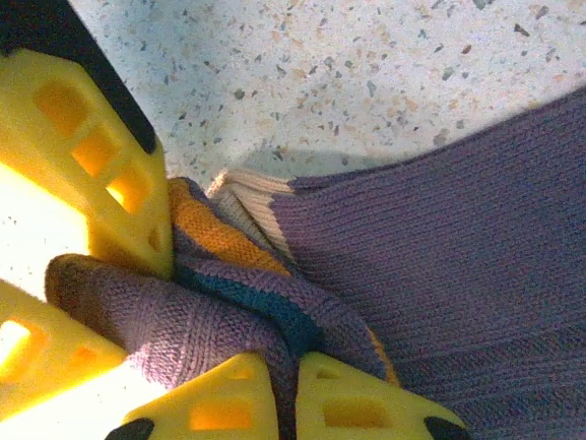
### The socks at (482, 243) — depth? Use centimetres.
9.8 centimetres.

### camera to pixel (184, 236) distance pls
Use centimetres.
10.4 centimetres.

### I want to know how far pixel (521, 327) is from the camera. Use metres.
0.094 metres.

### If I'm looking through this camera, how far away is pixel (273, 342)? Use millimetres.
85 millimetres.

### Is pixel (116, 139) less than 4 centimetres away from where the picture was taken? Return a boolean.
False

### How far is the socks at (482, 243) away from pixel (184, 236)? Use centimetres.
7.5 centimetres.

